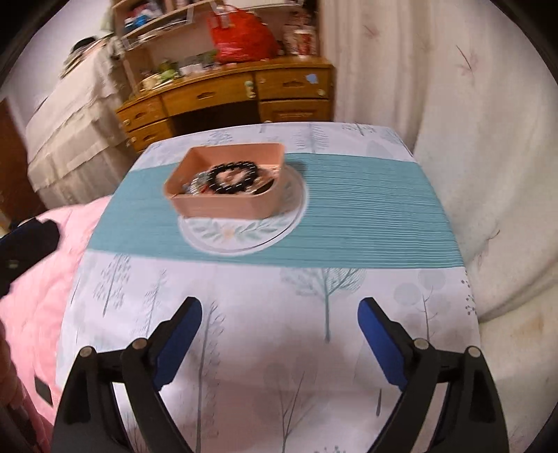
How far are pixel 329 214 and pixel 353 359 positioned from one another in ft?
0.61

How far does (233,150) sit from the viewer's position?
0.34m

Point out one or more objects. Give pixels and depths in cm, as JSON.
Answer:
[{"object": "counter", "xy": [244, 348], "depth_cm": 19.8}]

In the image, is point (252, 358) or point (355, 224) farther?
point (355, 224)

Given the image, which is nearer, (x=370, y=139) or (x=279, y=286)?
(x=279, y=286)

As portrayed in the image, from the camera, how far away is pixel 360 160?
351mm

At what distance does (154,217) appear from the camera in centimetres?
31.7

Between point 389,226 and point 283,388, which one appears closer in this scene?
point 283,388

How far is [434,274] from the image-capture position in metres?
0.22

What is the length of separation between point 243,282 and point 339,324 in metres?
0.12

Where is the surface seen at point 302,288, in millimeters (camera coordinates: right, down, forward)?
(25, 53, 231)

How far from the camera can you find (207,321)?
0.22 m

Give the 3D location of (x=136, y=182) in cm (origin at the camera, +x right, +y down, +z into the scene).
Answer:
(-32.0, -12.9, 38.8)

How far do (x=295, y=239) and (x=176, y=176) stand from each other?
0.715 feet

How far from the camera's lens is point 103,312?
226 millimetres

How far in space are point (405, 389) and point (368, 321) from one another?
50mm

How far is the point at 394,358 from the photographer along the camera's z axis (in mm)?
68

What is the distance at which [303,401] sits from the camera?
0.534ft
